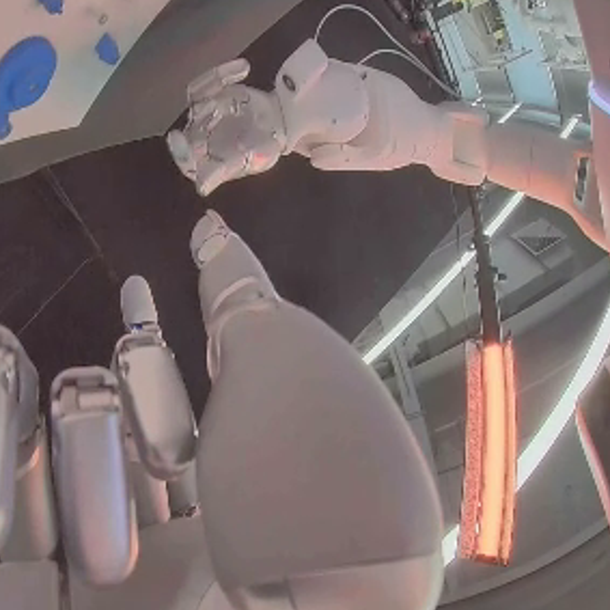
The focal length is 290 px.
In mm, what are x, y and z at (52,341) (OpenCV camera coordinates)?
(-726, 73, 628)

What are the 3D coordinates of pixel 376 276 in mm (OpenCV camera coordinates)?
(340, -108, 1402)

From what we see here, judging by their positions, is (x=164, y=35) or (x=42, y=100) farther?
(x=164, y=35)

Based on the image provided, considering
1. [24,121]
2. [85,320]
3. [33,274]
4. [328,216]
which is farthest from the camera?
[328,216]

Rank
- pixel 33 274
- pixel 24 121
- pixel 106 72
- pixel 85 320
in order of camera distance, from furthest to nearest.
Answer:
pixel 85 320 > pixel 33 274 > pixel 106 72 > pixel 24 121

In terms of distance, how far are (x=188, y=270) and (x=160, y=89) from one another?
2.099 feet

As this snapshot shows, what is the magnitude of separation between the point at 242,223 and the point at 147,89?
661 millimetres

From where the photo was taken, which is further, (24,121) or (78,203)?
(78,203)

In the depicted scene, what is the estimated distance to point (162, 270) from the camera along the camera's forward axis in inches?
38.90

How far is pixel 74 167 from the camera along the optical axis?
740 millimetres

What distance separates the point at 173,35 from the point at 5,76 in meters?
0.26

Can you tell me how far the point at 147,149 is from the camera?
2.774ft

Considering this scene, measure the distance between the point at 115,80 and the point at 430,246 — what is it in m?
1.51

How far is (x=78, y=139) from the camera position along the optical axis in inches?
12.85

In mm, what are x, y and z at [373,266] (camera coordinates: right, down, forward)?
(325, -146, 1379)

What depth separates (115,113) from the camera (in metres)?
0.37

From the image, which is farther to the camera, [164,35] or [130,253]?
[130,253]

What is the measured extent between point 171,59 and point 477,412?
78.6 cm

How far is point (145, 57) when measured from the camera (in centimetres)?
30.6

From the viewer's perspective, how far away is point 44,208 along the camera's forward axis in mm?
669

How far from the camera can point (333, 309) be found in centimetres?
134.5

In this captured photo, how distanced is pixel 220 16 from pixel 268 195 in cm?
70.4

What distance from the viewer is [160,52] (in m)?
0.33
